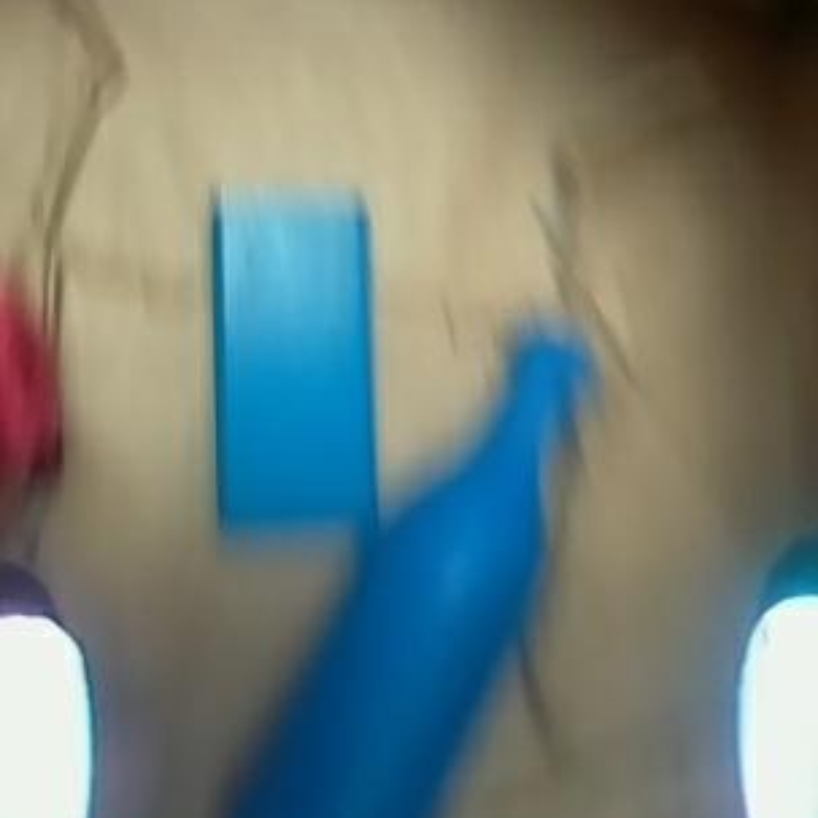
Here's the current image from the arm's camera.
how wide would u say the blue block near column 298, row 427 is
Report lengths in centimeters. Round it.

3 centimeters

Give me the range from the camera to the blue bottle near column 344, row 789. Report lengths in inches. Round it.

6 inches

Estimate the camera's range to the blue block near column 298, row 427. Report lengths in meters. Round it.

0.16 meters

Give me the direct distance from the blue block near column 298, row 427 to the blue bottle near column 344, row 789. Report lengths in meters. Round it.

0.06 meters

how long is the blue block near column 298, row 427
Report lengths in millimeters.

62 millimeters

